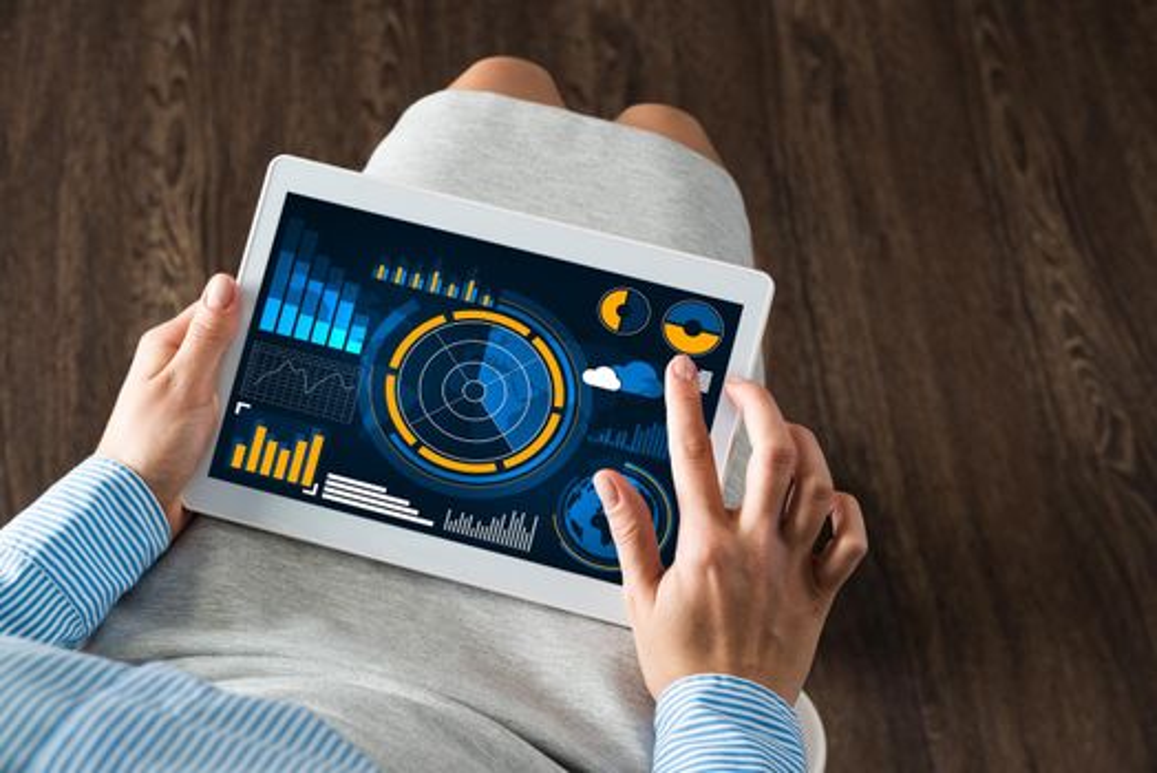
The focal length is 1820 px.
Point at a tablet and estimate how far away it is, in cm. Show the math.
Pixel: (460, 383)
Endpoints: (226, 365), (734, 409)
Span in pixels = sqrt((734 - 226)^2 + (409 - 365)^2) = 510 px
Real span ≈ 23.5 cm
Depth = focal length * real span / span in pixels = 1820 * 23.5 / 510 = 83.9 cm
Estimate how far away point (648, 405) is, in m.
0.842
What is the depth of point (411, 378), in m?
0.846
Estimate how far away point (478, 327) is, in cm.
84.8
